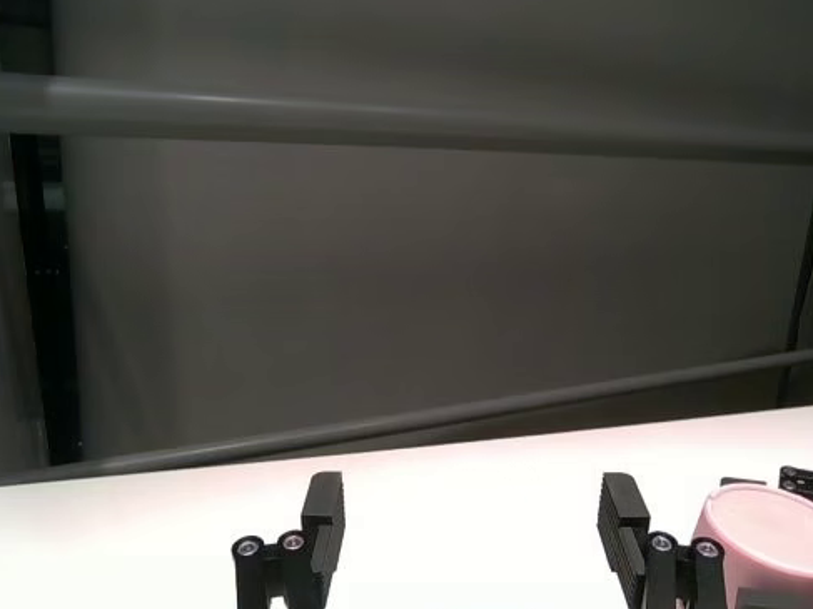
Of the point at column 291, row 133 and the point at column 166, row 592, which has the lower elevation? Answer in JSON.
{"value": "point at column 166, row 592"}
